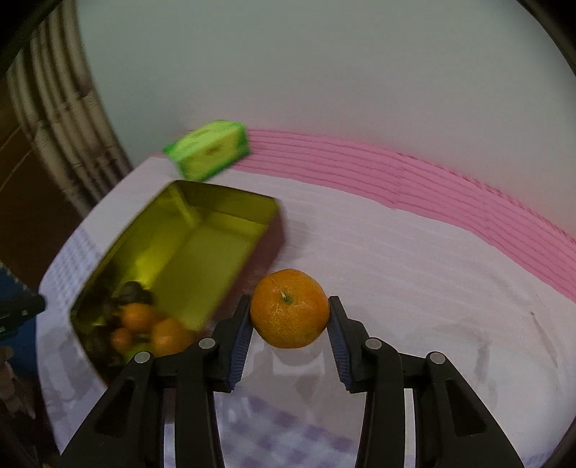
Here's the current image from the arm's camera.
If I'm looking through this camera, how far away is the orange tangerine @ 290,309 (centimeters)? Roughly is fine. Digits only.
10
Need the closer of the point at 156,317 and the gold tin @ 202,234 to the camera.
point at 156,317
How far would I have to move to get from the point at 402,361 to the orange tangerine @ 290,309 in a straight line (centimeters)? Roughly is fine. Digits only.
5
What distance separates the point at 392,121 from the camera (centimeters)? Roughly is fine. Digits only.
30
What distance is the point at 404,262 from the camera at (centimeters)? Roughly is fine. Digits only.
21
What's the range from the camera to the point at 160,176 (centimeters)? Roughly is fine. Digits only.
38
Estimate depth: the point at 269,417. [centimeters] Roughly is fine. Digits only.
14
